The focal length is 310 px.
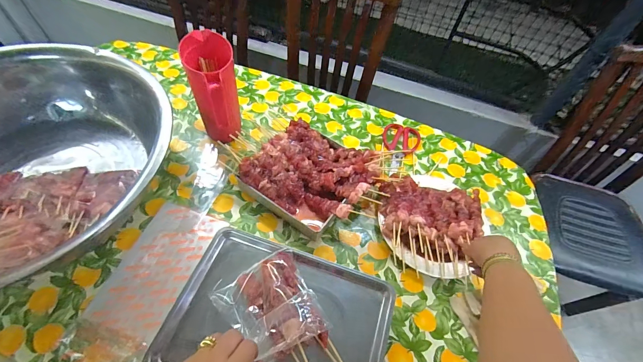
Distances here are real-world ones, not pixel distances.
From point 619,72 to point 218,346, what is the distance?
129.7 cm

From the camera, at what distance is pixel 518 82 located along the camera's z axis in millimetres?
1191

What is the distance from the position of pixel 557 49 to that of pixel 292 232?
112.4 cm

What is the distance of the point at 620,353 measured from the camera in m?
1.29

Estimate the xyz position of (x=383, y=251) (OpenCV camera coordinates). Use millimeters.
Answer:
(133, 153, 671)

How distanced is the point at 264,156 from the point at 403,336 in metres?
0.46

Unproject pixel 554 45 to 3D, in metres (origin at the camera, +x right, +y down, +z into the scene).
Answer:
(0.808, -0.471, 1.078)

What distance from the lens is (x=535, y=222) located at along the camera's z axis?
740 mm

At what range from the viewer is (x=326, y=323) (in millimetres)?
463

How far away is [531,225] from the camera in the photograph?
0.74 meters

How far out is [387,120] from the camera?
2.982 ft

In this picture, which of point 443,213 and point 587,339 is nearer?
point 443,213

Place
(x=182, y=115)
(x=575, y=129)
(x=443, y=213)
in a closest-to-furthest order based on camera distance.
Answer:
(x=443, y=213), (x=182, y=115), (x=575, y=129)

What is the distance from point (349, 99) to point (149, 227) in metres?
0.64

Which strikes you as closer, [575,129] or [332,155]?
[332,155]

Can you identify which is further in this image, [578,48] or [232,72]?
[578,48]

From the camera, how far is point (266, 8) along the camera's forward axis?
1.36m

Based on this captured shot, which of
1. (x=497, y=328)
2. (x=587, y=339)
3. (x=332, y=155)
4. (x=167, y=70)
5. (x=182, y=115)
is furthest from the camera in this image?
(x=587, y=339)

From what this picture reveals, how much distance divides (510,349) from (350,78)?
1.07 meters

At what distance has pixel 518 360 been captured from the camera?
34.9 cm

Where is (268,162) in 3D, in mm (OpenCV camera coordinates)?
(-117, -41, 694)

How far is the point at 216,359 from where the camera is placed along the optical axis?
366 millimetres

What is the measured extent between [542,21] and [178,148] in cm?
123.6
